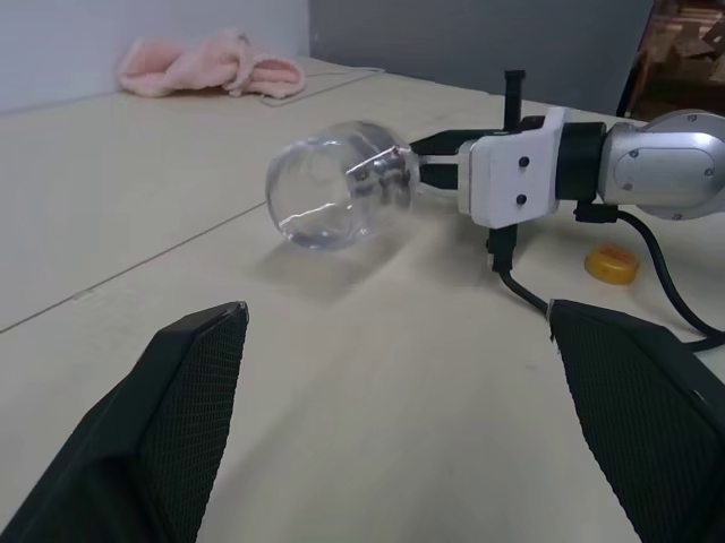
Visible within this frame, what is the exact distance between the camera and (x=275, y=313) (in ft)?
0.86

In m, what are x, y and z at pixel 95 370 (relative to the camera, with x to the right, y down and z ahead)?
(-0.133, 0.048, 0.222)

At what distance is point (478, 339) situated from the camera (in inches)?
9.92

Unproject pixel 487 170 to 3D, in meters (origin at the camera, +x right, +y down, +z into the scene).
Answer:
(0.066, -0.056, 0.237)

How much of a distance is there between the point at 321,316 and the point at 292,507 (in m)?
0.11

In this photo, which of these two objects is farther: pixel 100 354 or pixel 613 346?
pixel 100 354

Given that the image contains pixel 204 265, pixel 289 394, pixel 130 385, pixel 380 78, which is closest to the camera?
pixel 130 385

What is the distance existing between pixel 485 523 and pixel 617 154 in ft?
0.66

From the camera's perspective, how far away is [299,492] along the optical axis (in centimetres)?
17.6

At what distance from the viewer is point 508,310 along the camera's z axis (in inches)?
10.70

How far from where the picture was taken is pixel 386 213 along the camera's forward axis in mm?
259

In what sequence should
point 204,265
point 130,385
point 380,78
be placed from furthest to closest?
point 380,78
point 204,265
point 130,385

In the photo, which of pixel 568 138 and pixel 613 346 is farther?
pixel 568 138

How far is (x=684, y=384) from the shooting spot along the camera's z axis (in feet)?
0.21

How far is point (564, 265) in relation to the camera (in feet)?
1.01

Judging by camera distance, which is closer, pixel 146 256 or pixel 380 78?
pixel 146 256

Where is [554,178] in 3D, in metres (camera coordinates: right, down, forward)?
(0.110, -0.056, 0.256)

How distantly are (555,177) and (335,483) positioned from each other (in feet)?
0.66

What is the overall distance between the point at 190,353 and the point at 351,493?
130mm

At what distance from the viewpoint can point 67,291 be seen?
27.0 centimetres

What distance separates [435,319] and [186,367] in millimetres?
210

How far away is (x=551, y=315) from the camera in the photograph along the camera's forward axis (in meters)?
0.10

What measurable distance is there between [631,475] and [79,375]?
0.773 feet
